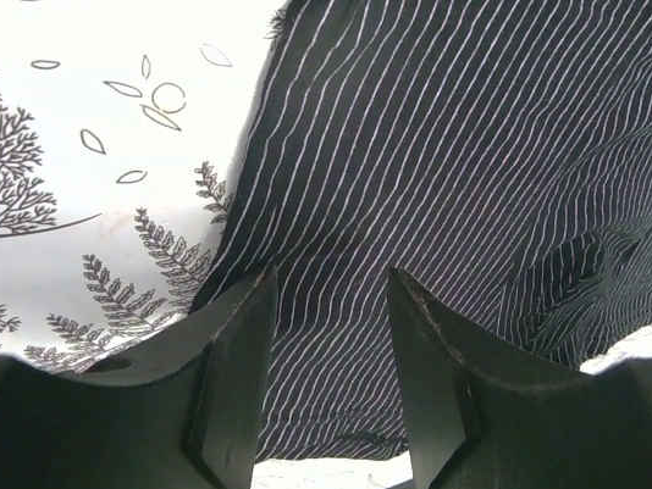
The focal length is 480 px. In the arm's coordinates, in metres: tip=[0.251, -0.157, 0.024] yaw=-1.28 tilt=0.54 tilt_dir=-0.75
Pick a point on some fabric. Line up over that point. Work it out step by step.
Fabric: at (495, 116)
Spot straight below the gripper: (317, 259)
Offset right in the picture: about 0.063 m
Offset up in the picture: about 0.039 m
Picture right, in the arm's axes = (cos(yaw), sin(yaw)) = (cos(-1.28), sin(-1.28)) = (0.287, -0.958)
Picture up, in the arm's axes = (-sin(yaw), cos(yaw)) = (0.958, 0.287)
Move = offset right * picture right + offset up * picture up = 0.063 * (0.287, -0.958) + 0.039 * (0.958, 0.287) = (0.055, -0.049) m
Target = tip + move = (0.251, -0.157) + (0.055, -0.049) = (0.306, -0.206) m
Distance to move = sqrt(0.055^2 + (-0.049)^2) = 0.074 m
Lined up before the move (within 0.02 m)? 0.074 >= 0.02, so no
